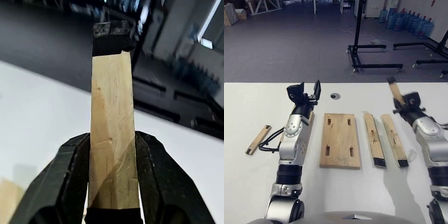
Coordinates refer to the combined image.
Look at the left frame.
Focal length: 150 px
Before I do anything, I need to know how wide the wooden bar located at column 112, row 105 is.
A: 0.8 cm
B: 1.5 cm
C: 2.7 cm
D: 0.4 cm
C

